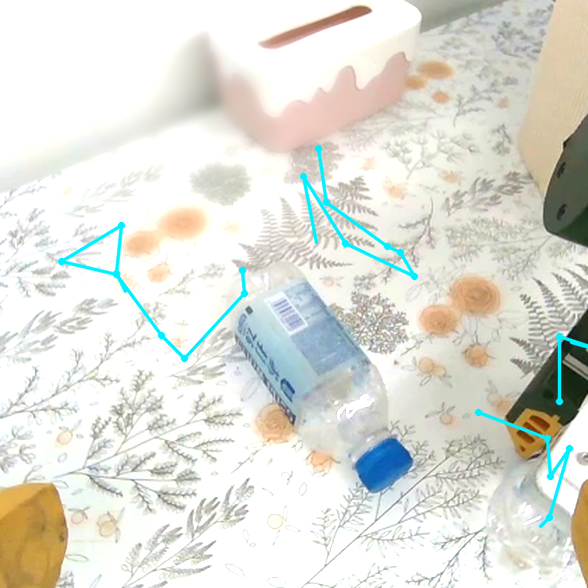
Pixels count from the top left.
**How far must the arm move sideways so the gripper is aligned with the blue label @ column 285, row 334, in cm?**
1.8 centimeters left

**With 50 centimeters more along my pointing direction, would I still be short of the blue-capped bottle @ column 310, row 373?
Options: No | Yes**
No

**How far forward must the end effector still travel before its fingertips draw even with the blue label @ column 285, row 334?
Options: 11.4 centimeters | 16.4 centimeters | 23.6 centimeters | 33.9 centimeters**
23.6 centimeters

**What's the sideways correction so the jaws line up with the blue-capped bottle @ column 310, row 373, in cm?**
0.2 centimeters left

